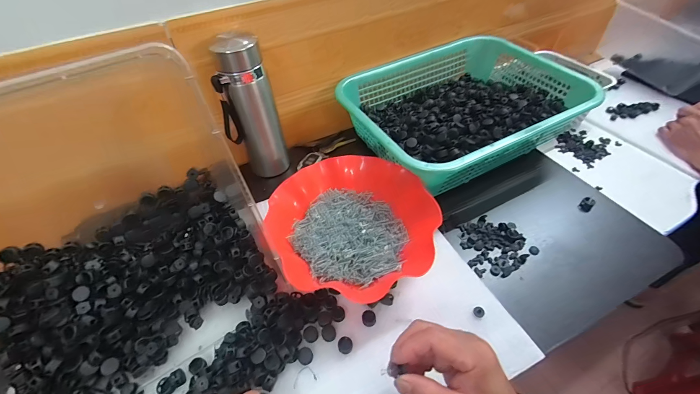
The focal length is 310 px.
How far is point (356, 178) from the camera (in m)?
0.391
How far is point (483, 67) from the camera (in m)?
0.517
